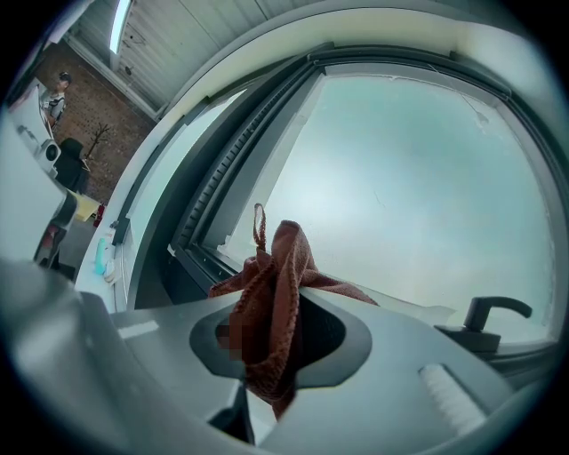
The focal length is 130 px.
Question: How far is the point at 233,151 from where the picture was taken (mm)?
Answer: 217 mm.

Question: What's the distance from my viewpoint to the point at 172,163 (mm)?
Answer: 794 mm.

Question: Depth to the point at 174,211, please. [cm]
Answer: 18.7 cm.

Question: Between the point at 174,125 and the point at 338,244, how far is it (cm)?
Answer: 293.2 cm.

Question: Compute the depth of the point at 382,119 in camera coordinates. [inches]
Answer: 8.4 in.

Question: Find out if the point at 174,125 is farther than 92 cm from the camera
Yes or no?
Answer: Yes.

